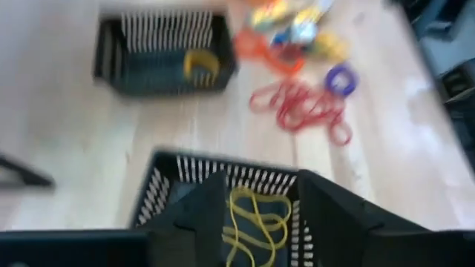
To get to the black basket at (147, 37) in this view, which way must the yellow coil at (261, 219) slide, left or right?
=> left
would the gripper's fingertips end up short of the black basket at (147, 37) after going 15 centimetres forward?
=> yes
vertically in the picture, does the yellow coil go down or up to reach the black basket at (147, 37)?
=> up
